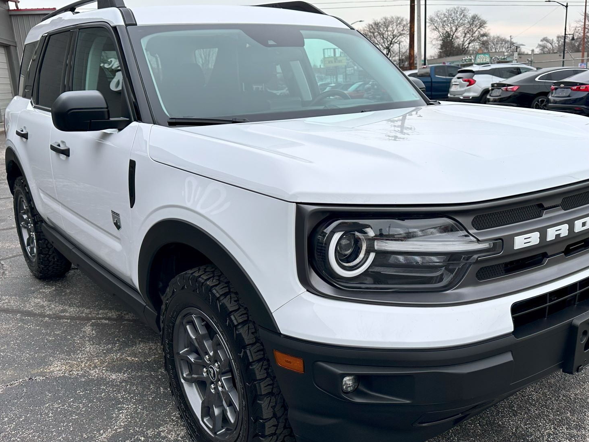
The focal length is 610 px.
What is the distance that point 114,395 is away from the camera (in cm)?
305

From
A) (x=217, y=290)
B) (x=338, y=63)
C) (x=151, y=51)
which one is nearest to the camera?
(x=217, y=290)

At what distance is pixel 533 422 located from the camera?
8.59ft

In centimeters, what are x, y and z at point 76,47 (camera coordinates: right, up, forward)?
(-123, 98, 352)

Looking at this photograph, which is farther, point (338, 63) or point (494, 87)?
point (494, 87)

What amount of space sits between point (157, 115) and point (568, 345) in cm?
182

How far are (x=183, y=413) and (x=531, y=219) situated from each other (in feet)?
5.20

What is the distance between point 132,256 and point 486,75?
760 inches

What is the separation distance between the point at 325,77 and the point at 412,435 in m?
2.03

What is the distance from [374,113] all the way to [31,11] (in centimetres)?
2851

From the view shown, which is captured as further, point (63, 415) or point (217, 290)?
point (63, 415)

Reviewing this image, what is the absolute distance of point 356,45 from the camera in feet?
12.0

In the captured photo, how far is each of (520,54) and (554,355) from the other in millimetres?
78575

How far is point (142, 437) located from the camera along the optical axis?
266 centimetres

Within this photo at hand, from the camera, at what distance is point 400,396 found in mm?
1724

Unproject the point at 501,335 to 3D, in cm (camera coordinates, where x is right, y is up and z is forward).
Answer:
(60, -33, 175)

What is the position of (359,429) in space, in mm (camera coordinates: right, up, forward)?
(196, -627, 1817)

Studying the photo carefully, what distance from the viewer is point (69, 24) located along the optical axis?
364cm

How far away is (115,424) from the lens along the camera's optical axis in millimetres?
2775

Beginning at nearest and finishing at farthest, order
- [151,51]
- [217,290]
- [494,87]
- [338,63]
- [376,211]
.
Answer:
1. [376,211]
2. [217,290]
3. [151,51]
4. [338,63]
5. [494,87]

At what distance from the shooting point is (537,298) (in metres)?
1.85

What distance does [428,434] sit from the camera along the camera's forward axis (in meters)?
1.85

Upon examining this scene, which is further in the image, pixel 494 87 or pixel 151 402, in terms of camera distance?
pixel 494 87
